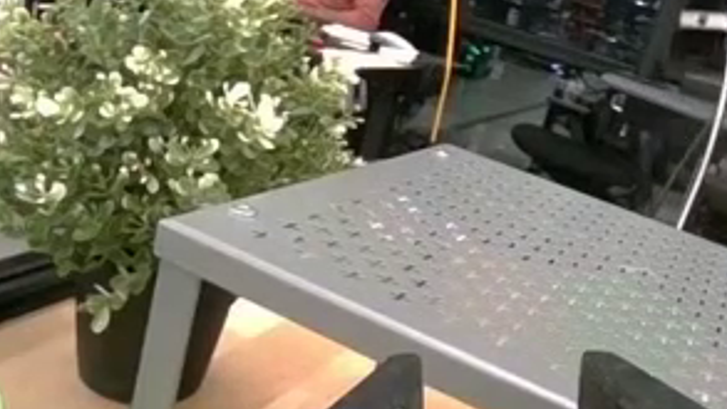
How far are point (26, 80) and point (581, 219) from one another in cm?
23.9

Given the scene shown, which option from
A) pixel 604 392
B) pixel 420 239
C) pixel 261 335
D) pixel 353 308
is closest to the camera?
pixel 604 392

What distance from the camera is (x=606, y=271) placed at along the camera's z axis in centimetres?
29.6

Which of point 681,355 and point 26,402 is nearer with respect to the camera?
point 681,355

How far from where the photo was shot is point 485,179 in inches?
14.67

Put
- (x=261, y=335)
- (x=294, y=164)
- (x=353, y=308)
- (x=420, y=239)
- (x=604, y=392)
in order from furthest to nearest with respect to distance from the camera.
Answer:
(x=261, y=335), (x=294, y=164), (x=420, y=239), (x=353, y=308), (x=604, y=392)

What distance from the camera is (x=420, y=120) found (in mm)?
2428

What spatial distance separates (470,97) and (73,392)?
8.411ft

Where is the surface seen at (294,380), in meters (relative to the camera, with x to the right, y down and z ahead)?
(-0.040, 0.104, 0.470)

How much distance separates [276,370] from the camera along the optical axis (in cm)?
47.5

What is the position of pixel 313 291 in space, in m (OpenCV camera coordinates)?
(-0.013, 0.024, 0.222)

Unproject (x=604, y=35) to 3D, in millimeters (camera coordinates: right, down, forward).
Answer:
(862, -600, 2860)

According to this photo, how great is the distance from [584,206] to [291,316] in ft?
0.64

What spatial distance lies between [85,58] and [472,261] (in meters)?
0.18

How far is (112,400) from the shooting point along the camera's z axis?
1.346 ft

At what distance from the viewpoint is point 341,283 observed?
0.748 ft

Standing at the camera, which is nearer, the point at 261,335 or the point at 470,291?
the point at 470,291

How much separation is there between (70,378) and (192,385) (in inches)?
2.42

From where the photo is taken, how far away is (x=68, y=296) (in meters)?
0.50

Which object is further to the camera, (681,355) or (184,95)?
(184,95)

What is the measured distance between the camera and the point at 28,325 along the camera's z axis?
45.8 cm

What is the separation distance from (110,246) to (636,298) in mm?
208

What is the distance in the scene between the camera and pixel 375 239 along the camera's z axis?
26.8cm
